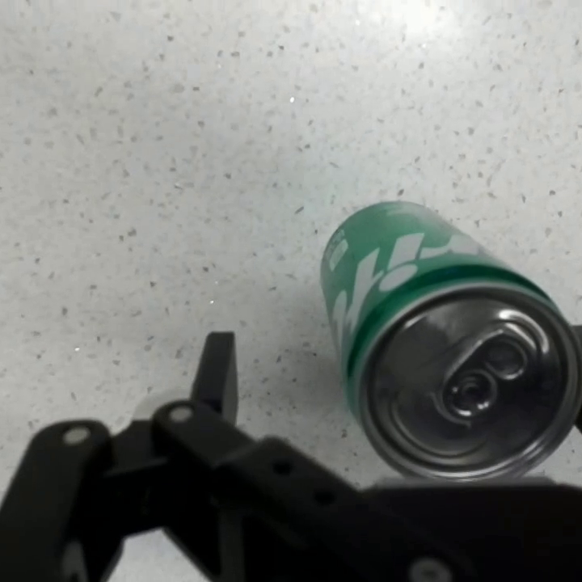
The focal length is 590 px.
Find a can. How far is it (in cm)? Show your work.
Position in the image: (459, 350)
Edges: (372, 443), (502, 262)
Size in the image = sqrt((502 - 372)**2 + (443 - 262)**2) = 223 px
Actual size ~ 5.6 cm
Distance from the camera = focal length * actual size / size in the image = 590 * 5.6 / 223 = 14.8 cm
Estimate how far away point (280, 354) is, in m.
0.250
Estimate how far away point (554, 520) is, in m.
0.090
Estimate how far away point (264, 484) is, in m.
0.089
